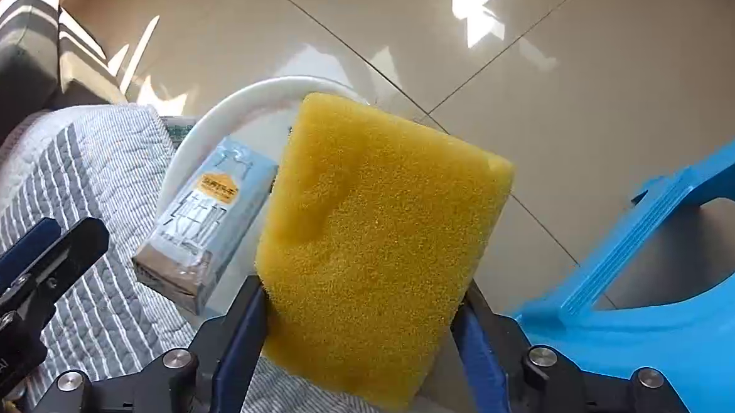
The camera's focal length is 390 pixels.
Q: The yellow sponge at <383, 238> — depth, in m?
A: 0.097 m
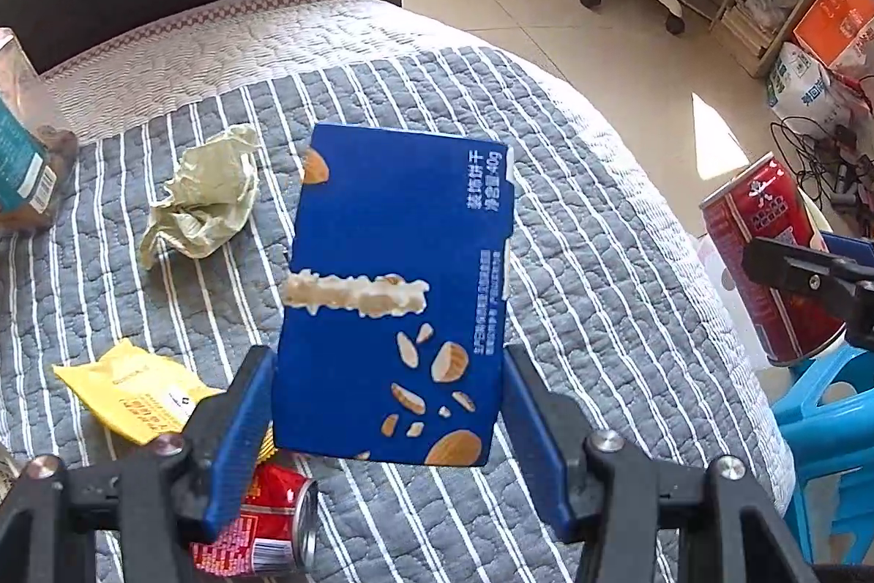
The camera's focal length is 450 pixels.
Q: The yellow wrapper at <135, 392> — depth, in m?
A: 0.206 m
